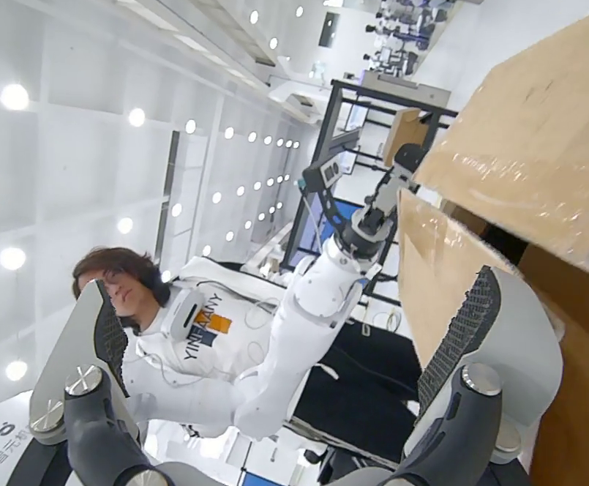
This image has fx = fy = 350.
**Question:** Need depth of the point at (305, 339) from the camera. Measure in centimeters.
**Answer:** Approximately 59.5 centimeters

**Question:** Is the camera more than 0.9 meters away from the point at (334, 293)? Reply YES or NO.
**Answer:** NO

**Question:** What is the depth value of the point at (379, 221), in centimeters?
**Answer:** Approximately 46.2 centimeters

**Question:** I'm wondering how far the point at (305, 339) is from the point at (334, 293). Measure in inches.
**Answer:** Approximately 4.7 inches

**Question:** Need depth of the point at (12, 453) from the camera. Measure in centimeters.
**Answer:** Approximately 35.4 centimeters

